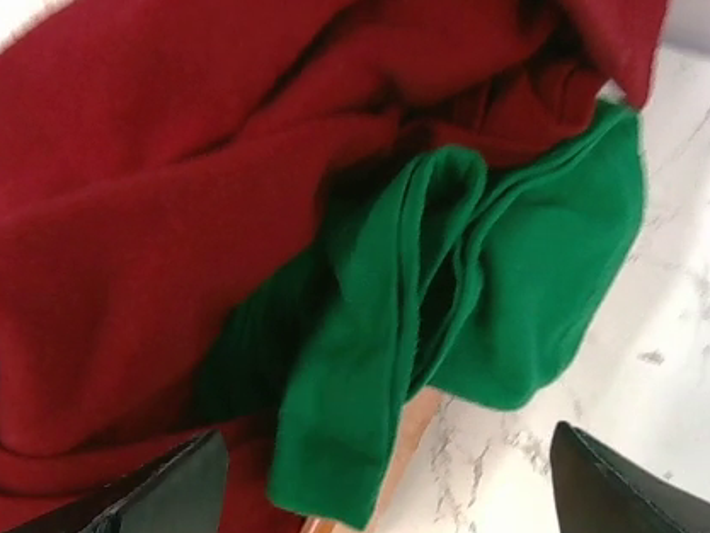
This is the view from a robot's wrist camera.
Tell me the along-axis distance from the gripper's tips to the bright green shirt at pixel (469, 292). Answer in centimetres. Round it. 5 cm.
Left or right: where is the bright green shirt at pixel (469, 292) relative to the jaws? Right.
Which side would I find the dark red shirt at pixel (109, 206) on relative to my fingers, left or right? Left.
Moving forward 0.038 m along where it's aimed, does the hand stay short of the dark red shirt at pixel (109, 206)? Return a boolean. False
